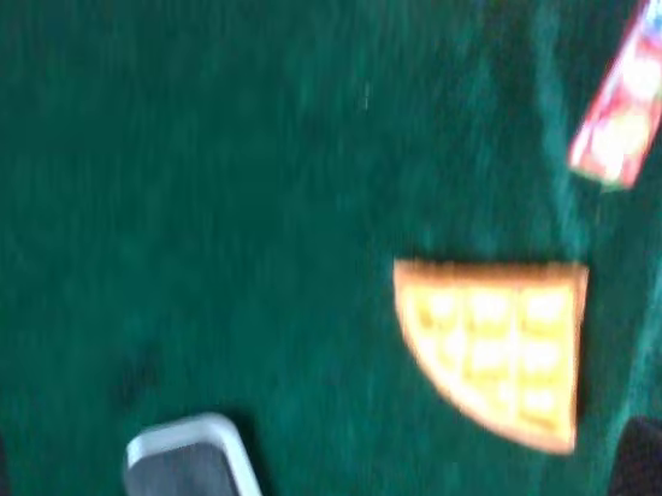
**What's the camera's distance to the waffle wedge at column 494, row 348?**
350 mm

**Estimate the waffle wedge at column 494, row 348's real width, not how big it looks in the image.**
76 mm

